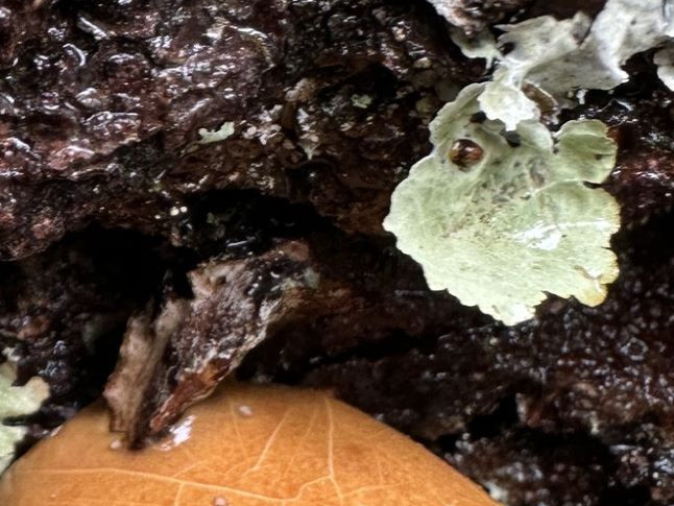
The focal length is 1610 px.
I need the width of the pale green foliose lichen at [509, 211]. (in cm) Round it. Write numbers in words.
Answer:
One centimetre.
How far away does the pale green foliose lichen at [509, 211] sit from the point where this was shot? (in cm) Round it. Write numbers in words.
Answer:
Eight centimetres.
